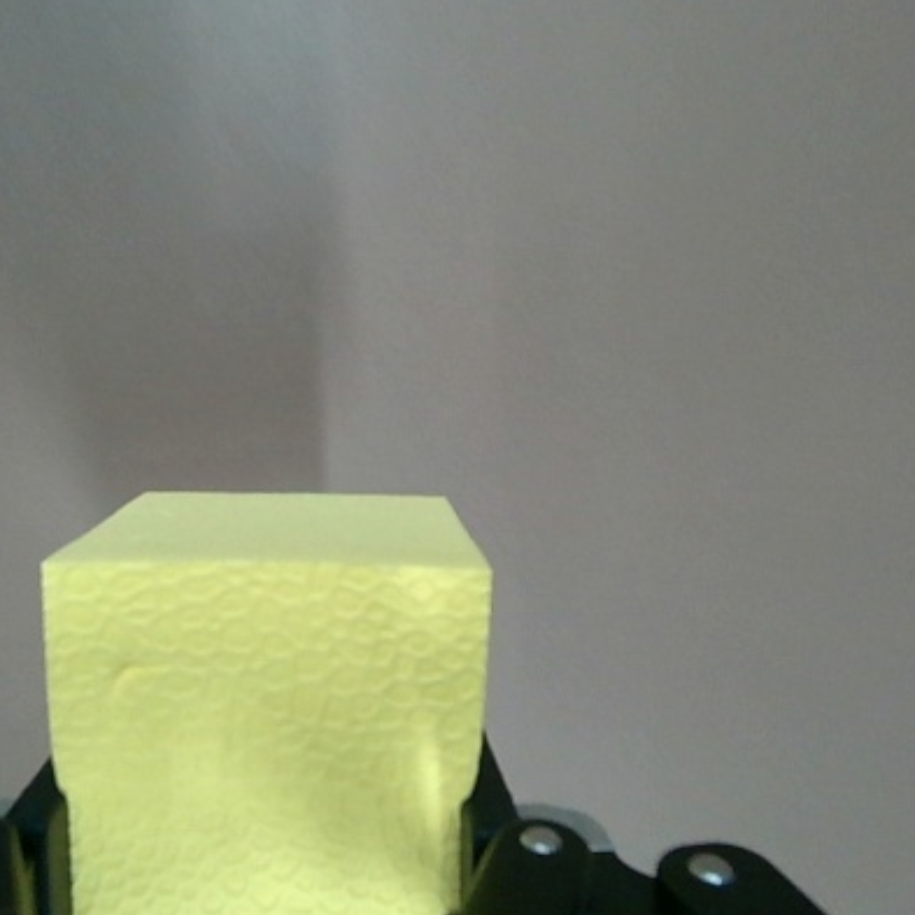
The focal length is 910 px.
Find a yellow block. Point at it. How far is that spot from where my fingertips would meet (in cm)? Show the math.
Where the fingertips would meet: at (279, 795), depth ≈ 16.4 cm
Yellow block: at (268, 660), depth ≈ 12.4 cm
Ahead = object depth − fingertip depth = 12.4 − 16.4 = -4.0 cm
Right of the fingertips ≈ 0.1 cm
Down from the fingertips ≈ -3.4 cm
Straight-line distance = √(ahead² + right² + down²) = √((-4.0)² + 0.1² + (-3.4)²) = 5.3 cm
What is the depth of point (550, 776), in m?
0.283
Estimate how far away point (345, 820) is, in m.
0.127
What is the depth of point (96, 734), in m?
0.126
